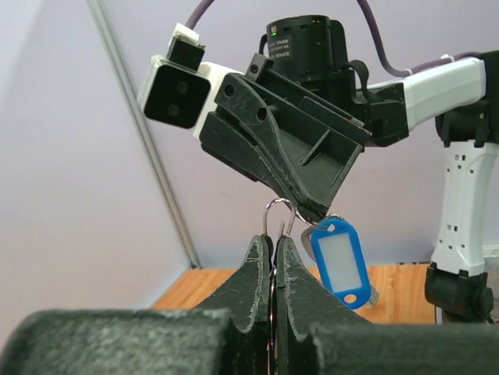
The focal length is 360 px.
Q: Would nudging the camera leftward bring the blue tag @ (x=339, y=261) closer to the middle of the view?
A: No.
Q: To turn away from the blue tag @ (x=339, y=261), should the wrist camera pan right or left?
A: Left.
